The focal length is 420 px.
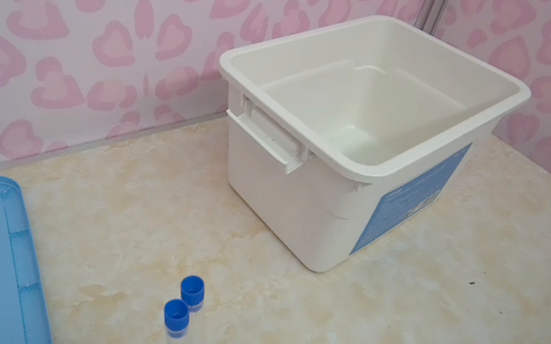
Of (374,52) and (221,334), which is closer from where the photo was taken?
(221,334)

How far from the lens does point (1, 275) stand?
0.41 metres

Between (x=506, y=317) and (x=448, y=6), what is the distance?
610 millimetres

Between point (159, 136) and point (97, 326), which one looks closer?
point (97, 326)

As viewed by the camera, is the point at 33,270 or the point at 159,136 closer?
the point at 33,270

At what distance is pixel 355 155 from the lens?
689 millimetres

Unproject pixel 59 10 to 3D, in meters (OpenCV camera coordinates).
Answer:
(-0.270, -0.188, 0.497)

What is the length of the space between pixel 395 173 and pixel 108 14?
16.09 inches

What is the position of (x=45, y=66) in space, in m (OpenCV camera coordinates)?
(-0.304, -0.130, 0.522)

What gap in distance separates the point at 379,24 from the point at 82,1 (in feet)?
1.38

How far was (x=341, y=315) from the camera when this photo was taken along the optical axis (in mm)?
469

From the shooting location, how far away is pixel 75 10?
508 mm

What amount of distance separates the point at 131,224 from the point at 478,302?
42.2cm

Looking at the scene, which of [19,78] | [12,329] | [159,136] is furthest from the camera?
[159,136]

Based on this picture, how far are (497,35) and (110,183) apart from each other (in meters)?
0.74

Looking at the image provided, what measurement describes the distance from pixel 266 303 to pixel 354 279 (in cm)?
11.5

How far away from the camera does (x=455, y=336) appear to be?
0.48 metres

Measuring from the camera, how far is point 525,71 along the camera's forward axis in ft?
2.68

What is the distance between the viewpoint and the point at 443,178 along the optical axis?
57.0cm

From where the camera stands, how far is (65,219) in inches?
19.03

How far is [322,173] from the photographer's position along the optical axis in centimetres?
40.9

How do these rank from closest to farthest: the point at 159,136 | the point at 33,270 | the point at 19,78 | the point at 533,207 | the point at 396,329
the point at 33,270, the point at 396,329, the point at 19,78, the point at 159,136, the point at 533,207

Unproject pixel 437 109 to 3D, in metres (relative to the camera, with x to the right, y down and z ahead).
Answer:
(0.223, -0.081, 0.633)
